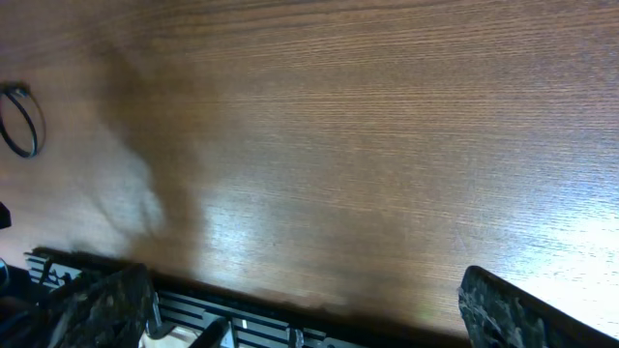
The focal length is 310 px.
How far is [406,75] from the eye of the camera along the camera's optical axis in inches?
10.45

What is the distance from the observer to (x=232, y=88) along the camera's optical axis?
13.20 inches

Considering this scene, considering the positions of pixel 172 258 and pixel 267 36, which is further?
pixel 172 258

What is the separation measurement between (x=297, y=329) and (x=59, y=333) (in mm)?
345

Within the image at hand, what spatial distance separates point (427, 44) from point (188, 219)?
0.346 meters

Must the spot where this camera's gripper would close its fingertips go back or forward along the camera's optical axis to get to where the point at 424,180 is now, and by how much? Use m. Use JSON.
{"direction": "forward", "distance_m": 0.189}

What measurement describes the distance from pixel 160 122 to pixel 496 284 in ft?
1.303

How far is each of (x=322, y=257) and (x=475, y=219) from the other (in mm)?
159

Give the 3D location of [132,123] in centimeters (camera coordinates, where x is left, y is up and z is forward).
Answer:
(22.7, 6.5, 40.8)

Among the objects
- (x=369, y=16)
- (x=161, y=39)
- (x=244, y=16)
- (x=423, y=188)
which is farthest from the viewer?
(x=161, y=39)

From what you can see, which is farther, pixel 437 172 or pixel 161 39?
pixel 161 39

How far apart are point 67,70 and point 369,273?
0.480 metres

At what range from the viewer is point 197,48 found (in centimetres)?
33.9

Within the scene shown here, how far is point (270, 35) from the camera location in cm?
30.3

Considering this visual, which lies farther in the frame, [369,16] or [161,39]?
[161,39]

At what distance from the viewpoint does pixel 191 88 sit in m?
0.357

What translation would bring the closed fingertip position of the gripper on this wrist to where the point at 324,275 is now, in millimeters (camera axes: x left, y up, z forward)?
(-20, -81, 260)

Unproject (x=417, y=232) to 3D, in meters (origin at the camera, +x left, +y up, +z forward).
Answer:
(-0.105, -0.057, 0.299)

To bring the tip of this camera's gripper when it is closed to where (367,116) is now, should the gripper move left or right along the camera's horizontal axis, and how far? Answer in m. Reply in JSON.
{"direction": "right", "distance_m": 0.055}

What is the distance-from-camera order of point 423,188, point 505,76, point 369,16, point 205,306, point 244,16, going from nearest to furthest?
point 505,76 < point 369,16 < point 423,188 < point 244,16 < point 205,306

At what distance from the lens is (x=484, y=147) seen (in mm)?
257

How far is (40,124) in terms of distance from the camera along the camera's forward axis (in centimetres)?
49.0

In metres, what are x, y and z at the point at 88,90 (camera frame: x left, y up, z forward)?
(0.298, 0.113, 0.425)

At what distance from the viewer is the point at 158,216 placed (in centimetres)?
43.8

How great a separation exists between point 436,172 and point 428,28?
0.393 feet

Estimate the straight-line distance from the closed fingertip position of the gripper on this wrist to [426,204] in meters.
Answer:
0.223

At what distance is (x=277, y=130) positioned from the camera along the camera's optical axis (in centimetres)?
32.8
